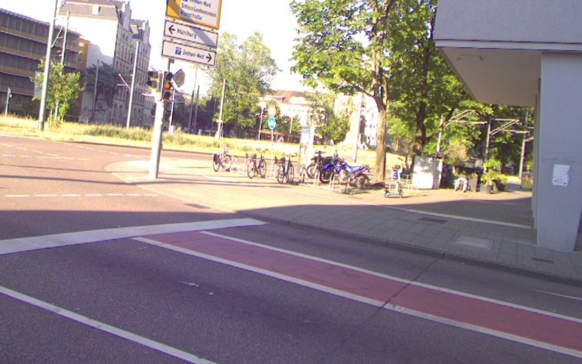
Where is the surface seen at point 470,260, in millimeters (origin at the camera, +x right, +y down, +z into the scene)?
(3072, 1295, 11302)

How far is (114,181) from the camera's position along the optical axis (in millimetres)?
15406

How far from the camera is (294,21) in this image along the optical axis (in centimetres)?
2765

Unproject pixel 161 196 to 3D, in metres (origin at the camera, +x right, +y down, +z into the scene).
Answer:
(-3.10, 0.34, 13.94)

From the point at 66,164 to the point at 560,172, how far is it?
43.6ft

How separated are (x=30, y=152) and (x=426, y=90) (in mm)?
23549

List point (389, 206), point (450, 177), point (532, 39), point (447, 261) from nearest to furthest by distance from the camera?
point (447, 261)
point (532, 39)
point (389, 206)
point (450, 177)

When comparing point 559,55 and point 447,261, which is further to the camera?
point 559,55

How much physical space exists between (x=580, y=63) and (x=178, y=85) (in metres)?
10.1

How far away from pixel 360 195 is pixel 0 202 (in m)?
16.1

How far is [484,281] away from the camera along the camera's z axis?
9.77 m

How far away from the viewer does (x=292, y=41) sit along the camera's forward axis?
2826cm

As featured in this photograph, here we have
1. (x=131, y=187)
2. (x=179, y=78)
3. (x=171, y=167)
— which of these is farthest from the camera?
(x=171, y=167)

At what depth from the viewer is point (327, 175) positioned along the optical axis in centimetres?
2619

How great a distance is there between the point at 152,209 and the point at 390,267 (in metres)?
4.54

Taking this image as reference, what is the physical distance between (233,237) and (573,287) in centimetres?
557

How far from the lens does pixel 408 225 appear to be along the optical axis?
14340 millimetres

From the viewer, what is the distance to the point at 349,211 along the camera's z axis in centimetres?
1600

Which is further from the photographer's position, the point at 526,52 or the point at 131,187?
the point at 131,187

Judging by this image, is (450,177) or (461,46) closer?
(461,46)

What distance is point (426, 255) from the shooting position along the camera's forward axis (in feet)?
37.9

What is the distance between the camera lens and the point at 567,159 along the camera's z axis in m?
13.7

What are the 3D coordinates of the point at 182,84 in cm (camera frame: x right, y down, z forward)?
(-328, -283, 1751)
